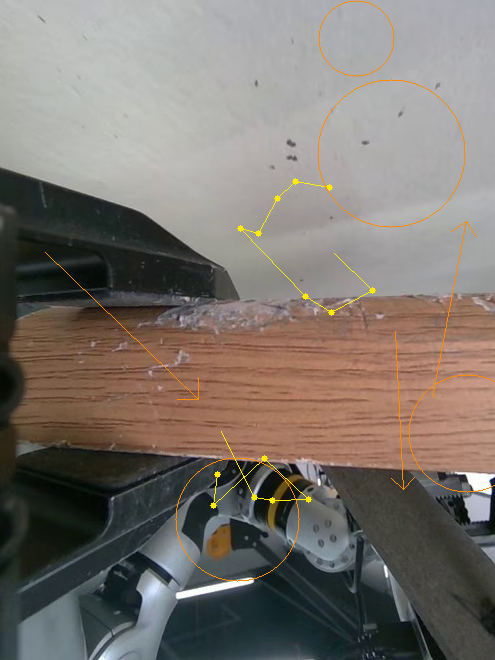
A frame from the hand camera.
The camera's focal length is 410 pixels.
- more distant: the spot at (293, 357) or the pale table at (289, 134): the pale table at (289, 134)
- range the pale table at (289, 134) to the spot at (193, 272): 0.107 m
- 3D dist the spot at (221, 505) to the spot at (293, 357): 0.365 m
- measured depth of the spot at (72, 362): 0.071 m
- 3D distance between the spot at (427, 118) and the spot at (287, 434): 0.147 m
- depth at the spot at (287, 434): 0.063 m
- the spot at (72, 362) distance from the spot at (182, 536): 0.322 m
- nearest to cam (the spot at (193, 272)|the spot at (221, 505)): the spot at (193, 272)
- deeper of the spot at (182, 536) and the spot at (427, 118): the spot at (182, 536)
